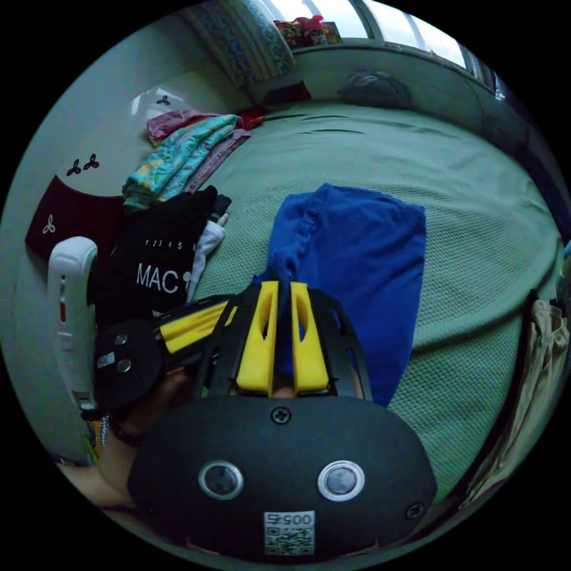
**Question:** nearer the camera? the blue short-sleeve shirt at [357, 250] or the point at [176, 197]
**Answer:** The blue short-sleeve shirt at [357, 250] is closer.

